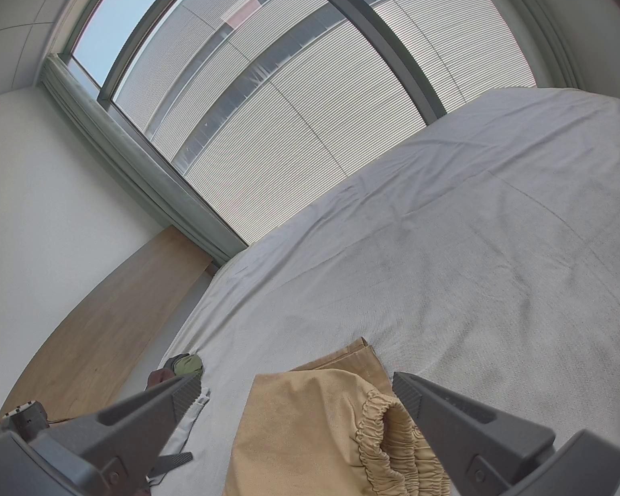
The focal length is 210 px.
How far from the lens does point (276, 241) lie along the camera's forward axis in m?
0.96

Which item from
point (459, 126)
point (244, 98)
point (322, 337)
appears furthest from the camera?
point (244, 98)

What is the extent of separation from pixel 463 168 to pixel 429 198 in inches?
4.62

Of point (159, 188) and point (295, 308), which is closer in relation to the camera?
point (295, 308)

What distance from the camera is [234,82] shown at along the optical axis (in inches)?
37.13

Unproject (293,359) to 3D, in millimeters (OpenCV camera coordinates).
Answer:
(-25, 179, 306)

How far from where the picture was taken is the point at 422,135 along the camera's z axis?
2.518ft

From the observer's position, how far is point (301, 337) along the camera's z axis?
336mm

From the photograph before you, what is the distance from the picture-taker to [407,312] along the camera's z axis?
24.2 centimetres

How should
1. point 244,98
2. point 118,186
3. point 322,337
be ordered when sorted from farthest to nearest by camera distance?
point 118,186 > point 244,98 > point 322,337

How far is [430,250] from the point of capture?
0.30 m

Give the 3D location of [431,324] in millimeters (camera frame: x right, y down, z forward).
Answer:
(139, 83, 207)

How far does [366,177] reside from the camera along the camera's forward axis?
0.81 m

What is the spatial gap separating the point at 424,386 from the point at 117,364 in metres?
1.12

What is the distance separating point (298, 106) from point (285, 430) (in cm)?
125.2

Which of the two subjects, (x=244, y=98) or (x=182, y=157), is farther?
(x=182, y=157)

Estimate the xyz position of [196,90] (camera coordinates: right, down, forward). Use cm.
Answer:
(-63.7, -93.9, 96.4)

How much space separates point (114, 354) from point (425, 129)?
5.642ft

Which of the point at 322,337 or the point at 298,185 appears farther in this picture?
the point at 298,185

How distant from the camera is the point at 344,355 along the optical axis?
23.1 cm

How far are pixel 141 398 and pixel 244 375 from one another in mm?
366

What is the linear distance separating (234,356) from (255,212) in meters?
1.02

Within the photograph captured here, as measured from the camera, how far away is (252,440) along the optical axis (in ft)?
0.60
